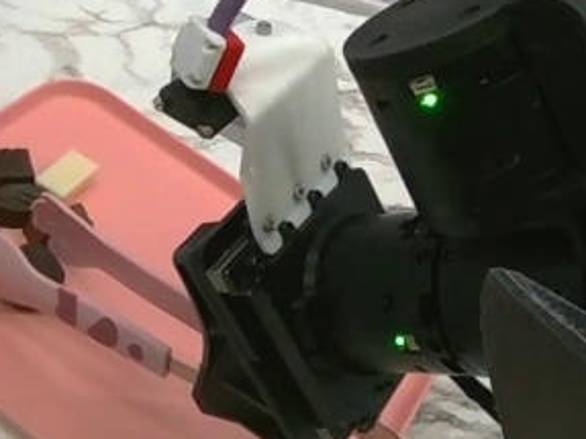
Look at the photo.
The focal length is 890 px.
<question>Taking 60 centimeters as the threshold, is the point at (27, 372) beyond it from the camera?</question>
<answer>no</answer>
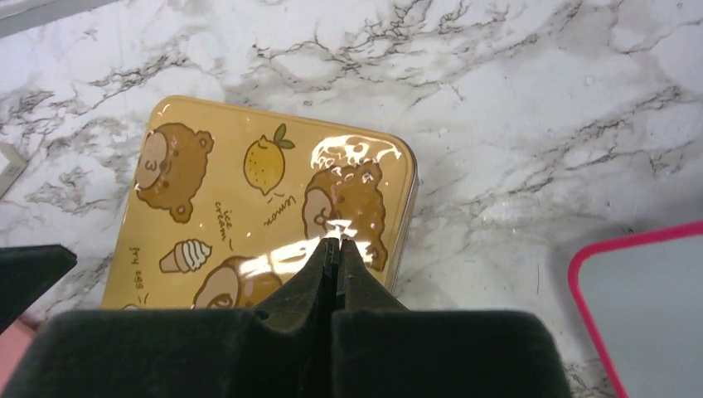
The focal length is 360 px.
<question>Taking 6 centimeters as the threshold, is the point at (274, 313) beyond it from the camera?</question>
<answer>yes</answer>
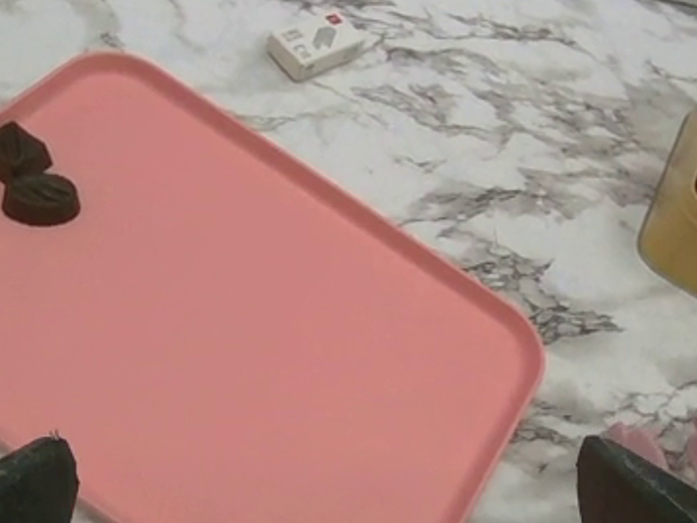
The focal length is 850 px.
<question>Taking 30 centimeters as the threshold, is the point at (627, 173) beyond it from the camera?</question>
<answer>yes</answer>
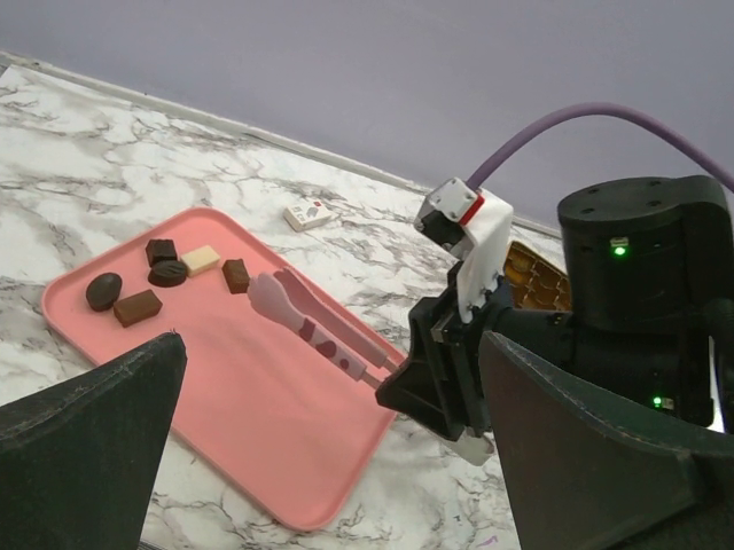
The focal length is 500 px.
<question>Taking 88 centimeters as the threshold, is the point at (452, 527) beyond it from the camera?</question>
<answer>no</answer>
